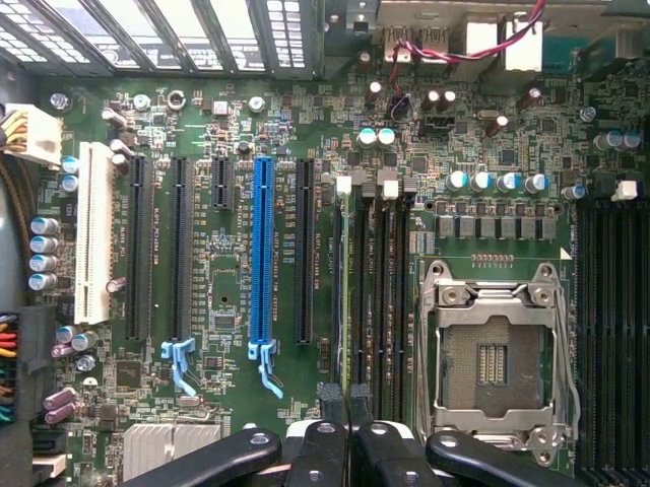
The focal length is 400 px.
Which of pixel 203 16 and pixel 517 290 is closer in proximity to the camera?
pixel 203 16

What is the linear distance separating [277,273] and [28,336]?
0.117 metres

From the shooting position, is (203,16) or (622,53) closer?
(203,16)

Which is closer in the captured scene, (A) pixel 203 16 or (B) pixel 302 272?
(A) pixel 203 16

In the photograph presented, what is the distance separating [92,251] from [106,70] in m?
0.091

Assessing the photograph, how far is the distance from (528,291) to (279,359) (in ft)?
0.427

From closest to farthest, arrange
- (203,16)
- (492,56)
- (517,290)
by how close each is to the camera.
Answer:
(203,16)
(492,56)
(517,290)

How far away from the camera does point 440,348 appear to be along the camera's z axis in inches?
7.87

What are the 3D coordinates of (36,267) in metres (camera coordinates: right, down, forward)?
(-0.140, 0.009, 0.193)

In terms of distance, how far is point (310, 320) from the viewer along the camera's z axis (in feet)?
0.650

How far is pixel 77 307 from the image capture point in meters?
0.186

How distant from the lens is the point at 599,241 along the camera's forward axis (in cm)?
20.4

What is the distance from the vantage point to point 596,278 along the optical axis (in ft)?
0.670

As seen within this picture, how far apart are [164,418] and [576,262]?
226 millimetres

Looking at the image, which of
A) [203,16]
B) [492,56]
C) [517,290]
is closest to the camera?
[203,16]

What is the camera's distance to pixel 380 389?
0.654 ft

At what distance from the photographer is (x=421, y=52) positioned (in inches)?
7.28

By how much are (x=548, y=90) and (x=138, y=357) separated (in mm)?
253

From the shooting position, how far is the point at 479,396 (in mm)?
200

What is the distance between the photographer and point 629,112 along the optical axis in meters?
0.208

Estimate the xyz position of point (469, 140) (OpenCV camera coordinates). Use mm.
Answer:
(75, -56, 206)

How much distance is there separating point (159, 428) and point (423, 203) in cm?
17.3

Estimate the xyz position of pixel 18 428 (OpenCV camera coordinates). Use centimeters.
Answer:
(-13.1, 7.8, 17.0)
